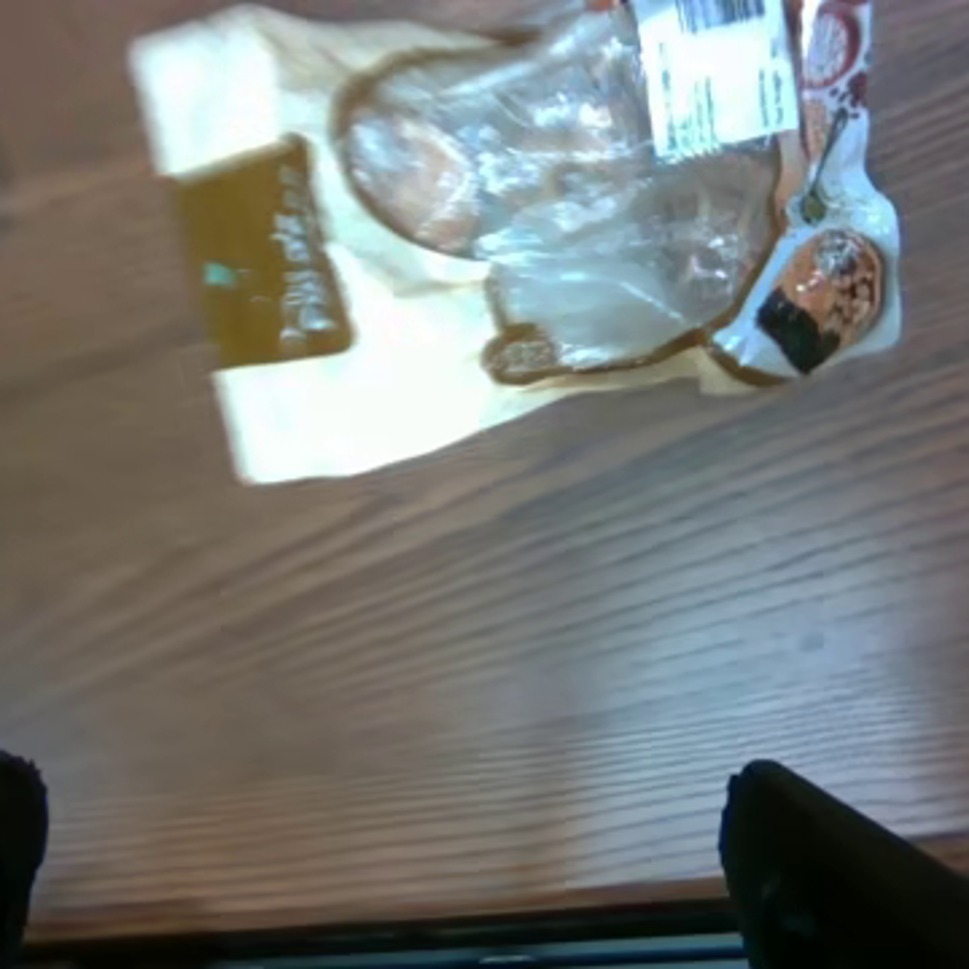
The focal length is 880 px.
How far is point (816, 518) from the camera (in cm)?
30.5
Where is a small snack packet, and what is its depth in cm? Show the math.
Location: (510, 227)
Endpoints: (190, 254), (863, 172)
Span in the image = sqrt((863 - 190)^2 + (254 - 172)^2) = 678 px
Real span ≈ 21.7 cm
Distance from the camera = focal length * real span / span in the image = 880 * 21.7 / 678 = 28.2 cm
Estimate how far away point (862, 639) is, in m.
0.313
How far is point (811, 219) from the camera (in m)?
0.256
